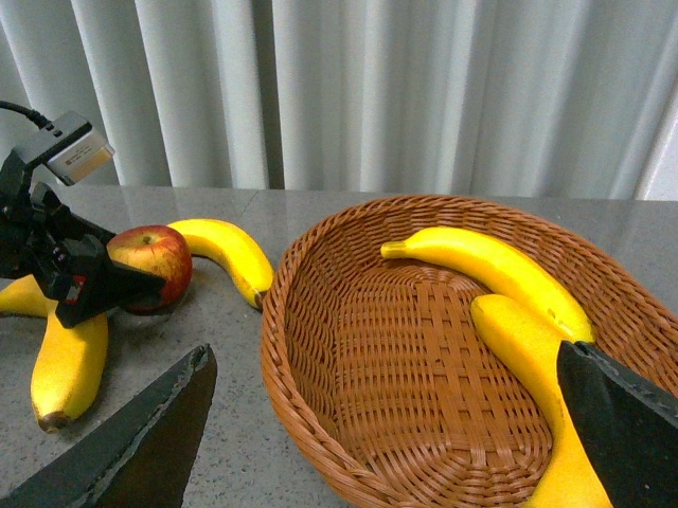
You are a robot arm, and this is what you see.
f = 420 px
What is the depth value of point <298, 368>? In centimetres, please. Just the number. 25.6
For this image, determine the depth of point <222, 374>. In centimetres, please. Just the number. 30.7
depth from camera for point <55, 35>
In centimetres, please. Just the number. 56.5
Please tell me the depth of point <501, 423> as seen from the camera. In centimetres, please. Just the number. 26.1
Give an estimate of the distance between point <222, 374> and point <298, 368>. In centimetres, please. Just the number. 8.0
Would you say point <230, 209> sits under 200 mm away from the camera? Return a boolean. false
